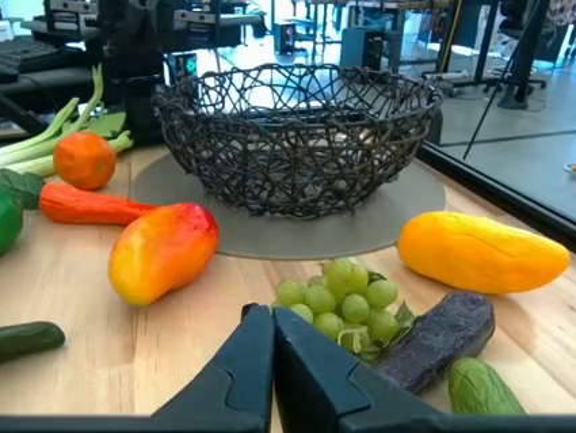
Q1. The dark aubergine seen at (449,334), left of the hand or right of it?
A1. right

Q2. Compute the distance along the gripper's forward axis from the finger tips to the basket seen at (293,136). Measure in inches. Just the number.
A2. 11.7

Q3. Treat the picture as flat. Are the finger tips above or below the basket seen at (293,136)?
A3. below

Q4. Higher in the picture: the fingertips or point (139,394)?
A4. the fingertips

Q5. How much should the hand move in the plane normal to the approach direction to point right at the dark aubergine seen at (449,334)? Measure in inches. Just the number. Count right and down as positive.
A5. [4.8, 3.5]

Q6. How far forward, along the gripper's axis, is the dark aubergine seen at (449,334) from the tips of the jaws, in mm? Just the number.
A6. 139

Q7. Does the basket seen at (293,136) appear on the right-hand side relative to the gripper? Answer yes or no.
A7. yes

